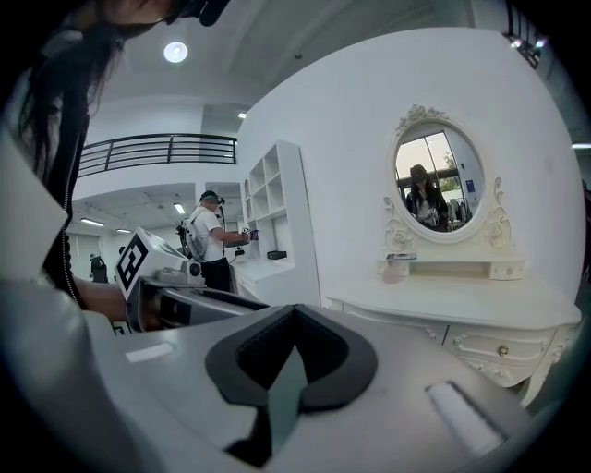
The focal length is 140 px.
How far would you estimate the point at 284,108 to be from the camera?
4.416 feet

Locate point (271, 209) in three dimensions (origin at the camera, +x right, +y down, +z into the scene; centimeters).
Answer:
(-24.1, -24.7, 133.9)

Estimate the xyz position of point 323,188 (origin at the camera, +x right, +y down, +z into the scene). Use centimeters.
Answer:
(23.2, -37.5, 110.4)

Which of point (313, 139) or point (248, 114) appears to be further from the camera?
point (248, 114)

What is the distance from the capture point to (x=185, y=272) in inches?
5.62

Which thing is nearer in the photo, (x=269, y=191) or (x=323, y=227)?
(x=323, y=227)

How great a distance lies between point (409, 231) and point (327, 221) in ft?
2.04

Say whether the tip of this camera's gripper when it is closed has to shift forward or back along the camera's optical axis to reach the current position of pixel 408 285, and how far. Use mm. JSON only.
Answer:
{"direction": "forward", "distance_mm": 367}

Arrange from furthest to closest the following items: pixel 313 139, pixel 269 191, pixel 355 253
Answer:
1. pixel 269 191
2. pixel 313 139
3. pixel 355 253

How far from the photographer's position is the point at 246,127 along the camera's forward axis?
2.42 meters

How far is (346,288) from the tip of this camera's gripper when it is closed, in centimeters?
58.6

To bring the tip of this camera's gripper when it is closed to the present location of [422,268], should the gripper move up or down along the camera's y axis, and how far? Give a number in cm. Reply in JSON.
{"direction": "down", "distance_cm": 11.3}

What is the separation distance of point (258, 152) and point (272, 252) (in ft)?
5.34

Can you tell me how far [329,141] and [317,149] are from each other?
0.459ft

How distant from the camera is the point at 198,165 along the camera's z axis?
248.6 centimetres

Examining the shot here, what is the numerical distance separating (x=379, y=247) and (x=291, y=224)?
2.250 feet

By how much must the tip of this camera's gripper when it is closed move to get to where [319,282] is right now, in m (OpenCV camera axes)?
(0.242, 0.408, 1.181)

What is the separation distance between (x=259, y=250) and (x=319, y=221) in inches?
34.45

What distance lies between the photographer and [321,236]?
1.20 metres

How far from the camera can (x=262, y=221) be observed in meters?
1.68

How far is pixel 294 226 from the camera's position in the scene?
45.86 inches

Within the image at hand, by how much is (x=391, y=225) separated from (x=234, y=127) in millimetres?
4794

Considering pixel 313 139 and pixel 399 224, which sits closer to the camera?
pixel 399 224

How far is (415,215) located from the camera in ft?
1.94

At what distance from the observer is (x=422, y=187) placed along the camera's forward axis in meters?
0.55

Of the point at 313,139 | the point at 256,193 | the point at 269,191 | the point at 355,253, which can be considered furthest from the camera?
the point at 256,193

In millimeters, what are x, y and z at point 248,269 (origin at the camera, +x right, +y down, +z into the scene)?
(-462, 346, 1317)
